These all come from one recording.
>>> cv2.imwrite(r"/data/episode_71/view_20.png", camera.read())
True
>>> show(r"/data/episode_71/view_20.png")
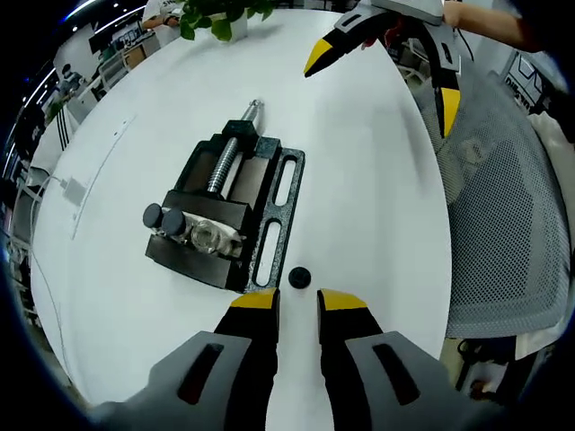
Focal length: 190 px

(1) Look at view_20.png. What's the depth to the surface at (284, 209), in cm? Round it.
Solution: 17 centimeters
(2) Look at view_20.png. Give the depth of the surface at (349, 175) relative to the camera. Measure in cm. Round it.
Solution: 20 centimeters
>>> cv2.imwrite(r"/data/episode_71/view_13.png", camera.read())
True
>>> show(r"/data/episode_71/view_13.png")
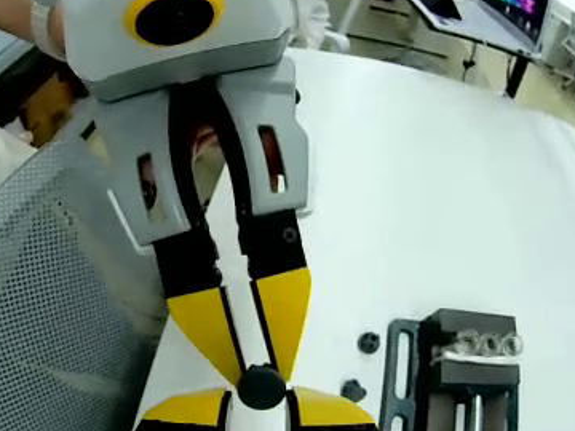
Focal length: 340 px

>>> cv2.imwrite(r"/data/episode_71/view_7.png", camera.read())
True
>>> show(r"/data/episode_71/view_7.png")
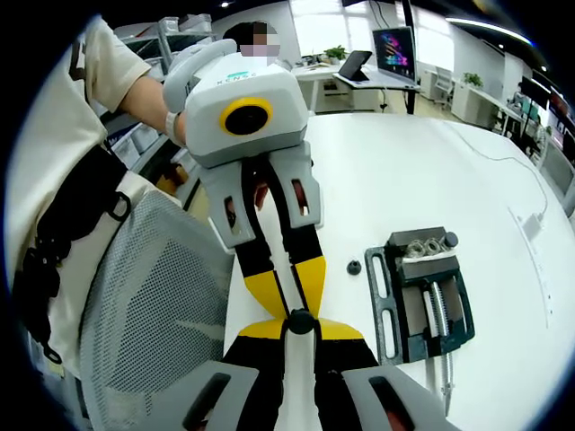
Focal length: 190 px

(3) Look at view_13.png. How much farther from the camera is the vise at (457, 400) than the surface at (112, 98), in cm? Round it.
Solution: 10 centimeters
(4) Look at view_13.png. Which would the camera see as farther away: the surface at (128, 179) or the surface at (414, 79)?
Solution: the surface at (414, 79)
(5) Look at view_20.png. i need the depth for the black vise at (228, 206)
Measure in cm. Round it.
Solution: 13 centimeters
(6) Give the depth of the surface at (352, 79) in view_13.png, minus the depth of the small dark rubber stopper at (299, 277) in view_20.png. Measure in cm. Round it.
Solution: 38 centimeters
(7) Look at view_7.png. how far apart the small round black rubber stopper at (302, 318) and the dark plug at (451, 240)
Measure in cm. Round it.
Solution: 18 centimeters
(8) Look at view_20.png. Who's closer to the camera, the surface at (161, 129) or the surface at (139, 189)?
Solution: the surface at (139, 189)
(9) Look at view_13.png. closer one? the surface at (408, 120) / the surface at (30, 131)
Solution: the surface at (408, 120)
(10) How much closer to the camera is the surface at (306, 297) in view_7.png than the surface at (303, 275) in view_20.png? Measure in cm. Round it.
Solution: 3 centimeters
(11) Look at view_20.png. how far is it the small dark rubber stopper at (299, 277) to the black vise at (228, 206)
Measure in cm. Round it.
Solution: 8 centimeters
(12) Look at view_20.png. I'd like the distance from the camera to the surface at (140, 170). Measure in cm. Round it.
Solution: 20 centimeters
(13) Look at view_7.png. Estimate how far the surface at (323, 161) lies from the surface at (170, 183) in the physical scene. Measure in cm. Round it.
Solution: 155 centimeters
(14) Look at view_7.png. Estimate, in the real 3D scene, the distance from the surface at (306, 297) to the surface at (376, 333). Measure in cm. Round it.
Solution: 12 centimeters
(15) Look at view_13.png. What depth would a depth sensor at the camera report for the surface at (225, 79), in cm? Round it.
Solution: 12 centimeters
